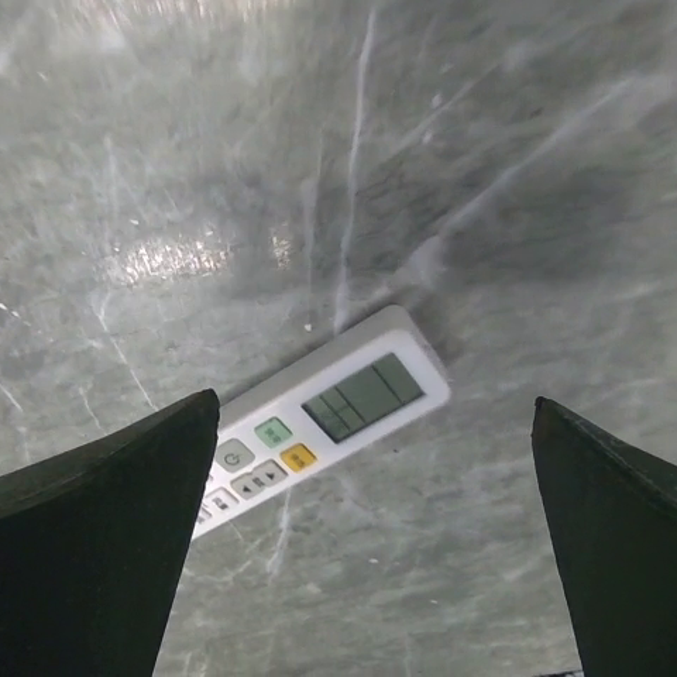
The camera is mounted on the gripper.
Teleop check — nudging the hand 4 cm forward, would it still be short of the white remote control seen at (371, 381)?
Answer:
No.
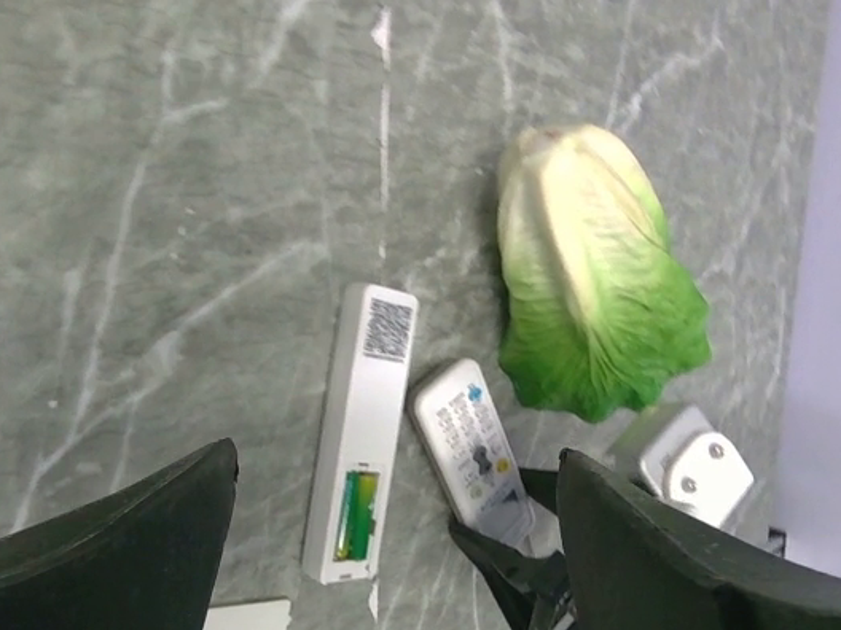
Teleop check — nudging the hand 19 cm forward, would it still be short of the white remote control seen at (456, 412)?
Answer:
No.
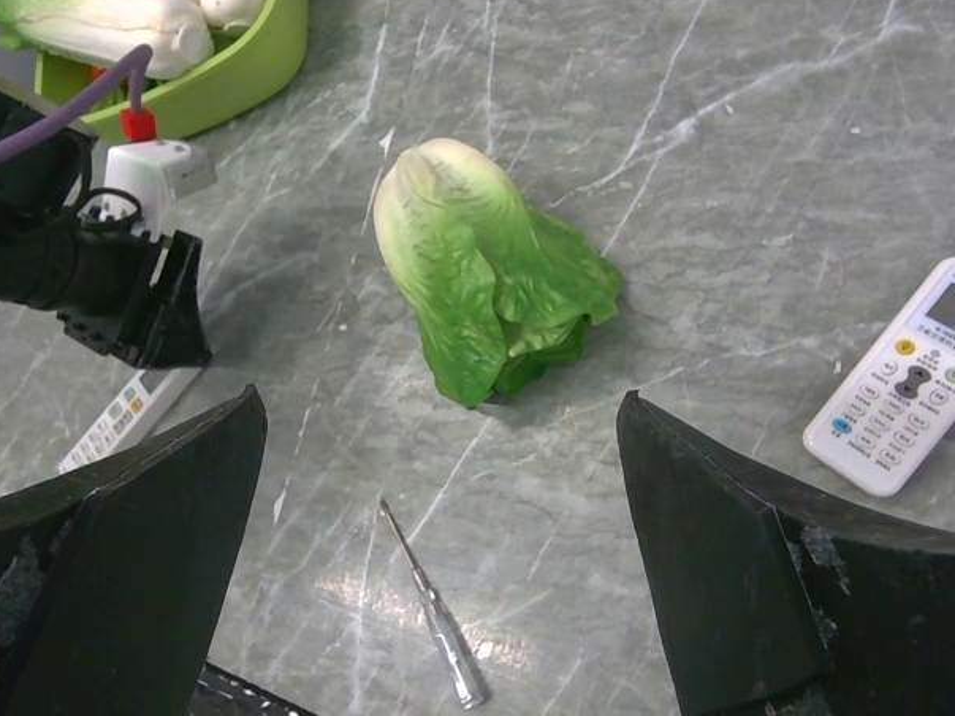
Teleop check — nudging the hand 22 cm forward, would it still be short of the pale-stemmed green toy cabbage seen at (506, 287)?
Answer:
No.
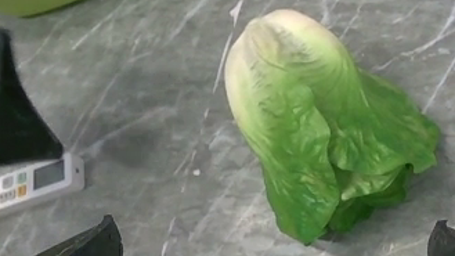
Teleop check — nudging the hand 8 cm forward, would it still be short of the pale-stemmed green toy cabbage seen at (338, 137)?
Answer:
Yes.
